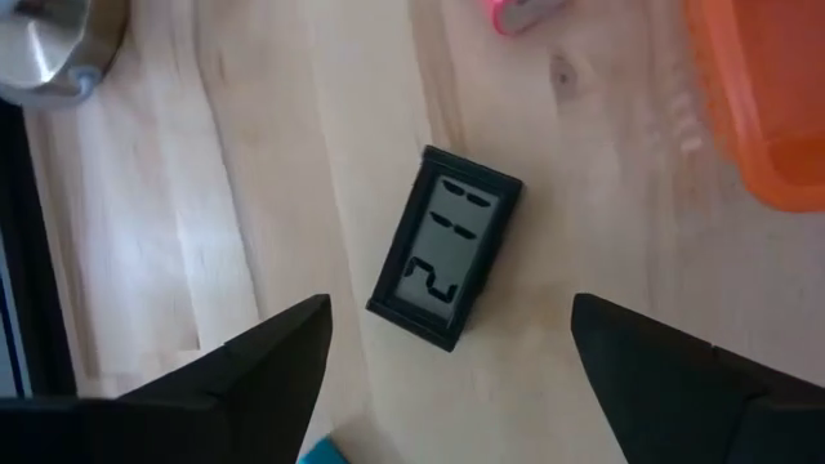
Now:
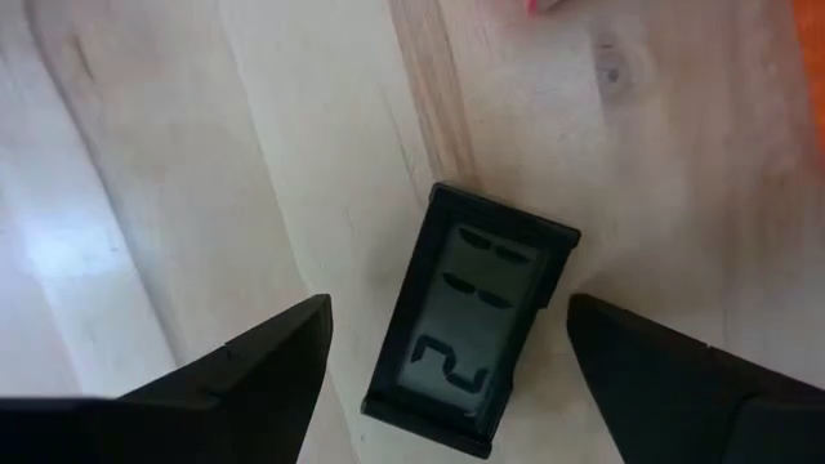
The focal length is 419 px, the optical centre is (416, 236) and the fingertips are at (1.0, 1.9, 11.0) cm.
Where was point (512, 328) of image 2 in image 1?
[475, 254]
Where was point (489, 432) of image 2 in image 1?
[454, 332]
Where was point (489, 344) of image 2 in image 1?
[459, 266]
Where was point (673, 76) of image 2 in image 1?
[608, 79]
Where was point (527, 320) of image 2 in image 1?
[489, 251]
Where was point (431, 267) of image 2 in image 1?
[422, 207]
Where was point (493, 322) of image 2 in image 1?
[462, 249]
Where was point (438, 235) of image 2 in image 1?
[428, 183]
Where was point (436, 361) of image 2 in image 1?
[422, 277]
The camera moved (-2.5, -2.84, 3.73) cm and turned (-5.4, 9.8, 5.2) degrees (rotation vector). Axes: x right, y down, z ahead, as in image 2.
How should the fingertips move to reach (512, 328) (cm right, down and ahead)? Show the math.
Same point in image 1: (475, 254)
Lens distortion: small
Corrected for the turn = (475, 254) rotated by (5.4, -9.8, -5.2) degrees = (403, 212)
Disparity in y = 212 - 328 = -116 px
Pixels from centre = 212 - 236 = -24 px
Depth = (focal length * move down - pixels from centre * move ahead) / disparity = (419 * (-2.84) - (-24) * 3.73) / (-116) = (-1189.96 - (-89.52)) / (-116) = -1100.44 / (-116) = 9.5 cm
Right of the camera = (x - centre x) * depth / focal length = (512 - 416) * 9.5 / 419 = 2.2 cm
Down from the camera = (y - centre y) * depth / focal length = (328 - 236) * 9.5 / 419 = 2.1 cm
Offset = (right, down, depth) - fingertips = (2.2, 2.1, 9.5) - (1.0, 1.9, 11.0) = (1.2, 0.2, -1.5) cm
Between the fingers? yes
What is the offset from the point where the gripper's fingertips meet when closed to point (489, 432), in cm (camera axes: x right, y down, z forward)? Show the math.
Same point in image 1: (454, 332)
Lens distortion: small
Corrected for the turn = (454, 332) rotated by (5.4, -9.8, -5.2) degrees = (389, 290)
Disparity in y = 290 - 432 = -142 px
Pixels from centre = 290 - 236 = 54 px
Depth = (focal length * move down - pixels from centre * move ahead) / disparity = (419 * (-2.84) - 54 * 3.73) / (-142) = (-1189.96 - 201.42) / (-142) = -1391.38 / (-142) = 9.8 cm
Right of the camera = (x - centre x) * depth / focal length = (489 - 416) * 9.8 / 419 = 1.7 cm
Down from the camera = (y - centre y) * depth / focal length = (432 - 236) * 9.8 / 419 = 4.6 cm
Offset = (right, down, depth) - fingertips = (1.7, 4.6, 9.8) - (1.0, 1.9, 11.0) = (0.7, 2.7, -1.2) cm
Between the fingers? no
